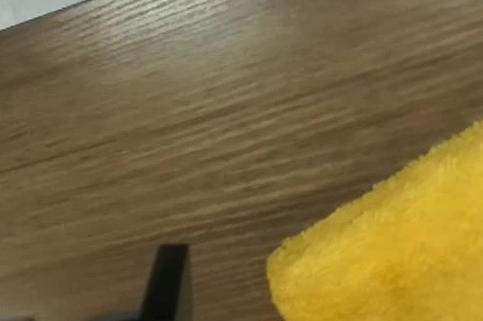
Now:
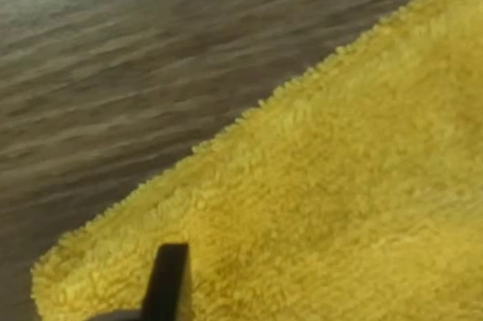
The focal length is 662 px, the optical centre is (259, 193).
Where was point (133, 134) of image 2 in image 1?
[333, 175]
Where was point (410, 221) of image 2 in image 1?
out of view
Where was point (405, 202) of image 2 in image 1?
out of view
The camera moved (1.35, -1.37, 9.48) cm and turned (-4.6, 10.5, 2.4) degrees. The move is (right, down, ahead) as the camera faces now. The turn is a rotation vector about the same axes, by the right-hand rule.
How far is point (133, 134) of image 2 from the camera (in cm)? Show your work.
Same point in image 1: (333, 175)
Lens distortion: small
With the camera's turn undone = (333, 175) rotated by (4.6, -10.5, -2.4) degrees = (209, 121)
Parallax in x = 209 - 133 = 76 px
Pixels from centre = 209 - 259 = -50 px
Depth = (focal length * move right - pixels from centre * move ahead) / parallax = (662 * 1.35 - (-50) * 9.48) / 76 = (893.7 - (-474)) / 76 = 1367.7 / 76 = 18.0 cm
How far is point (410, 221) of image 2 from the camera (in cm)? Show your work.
Same point in image 1: out of view, so can't triangulate
Depth: about 17.4 cm
